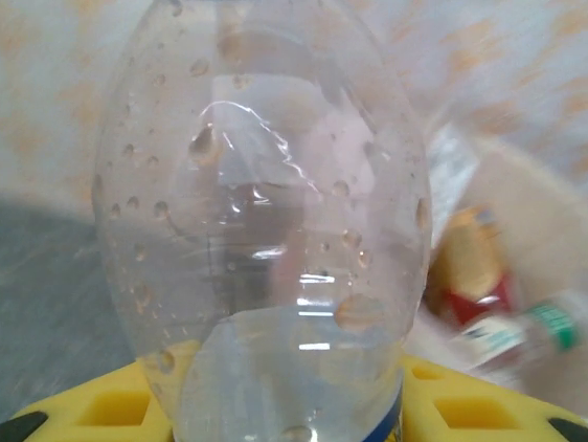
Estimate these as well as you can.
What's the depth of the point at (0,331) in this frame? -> Looks like 414 millimeters.
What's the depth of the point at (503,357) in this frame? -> Looks like 292 millimeters.
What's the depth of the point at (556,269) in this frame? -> Looks like 364 millimeters.
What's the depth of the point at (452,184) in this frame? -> Looks like 331 millimeters.
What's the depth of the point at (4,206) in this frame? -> Looks like 506 millimeters.
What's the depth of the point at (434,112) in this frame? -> Looks like 444 millimeters.
